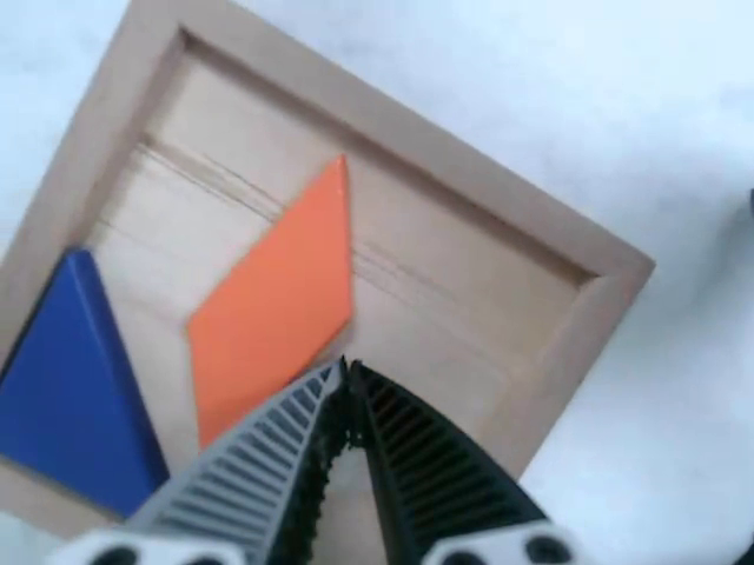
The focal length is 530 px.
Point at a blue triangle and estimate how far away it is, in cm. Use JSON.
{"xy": [65, 394], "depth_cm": 11.9}
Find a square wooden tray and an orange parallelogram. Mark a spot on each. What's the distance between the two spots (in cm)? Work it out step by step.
Square wooden tray: at (554, 252), depth ≈ 11.6 cm
Orange parallelogram: at (277, 311), depth ≈ 12.1 cm
Gap across the image ≈ 6.3 cm
Depth gap = 12.1 − 11.6 = 0.5 cm
Total distance = √(gap across the image² + depth gap²) = √(6.3² + 0.5²) = 6.3 cm
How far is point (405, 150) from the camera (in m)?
0.113
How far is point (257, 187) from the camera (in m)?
0.117
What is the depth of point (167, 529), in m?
0.079
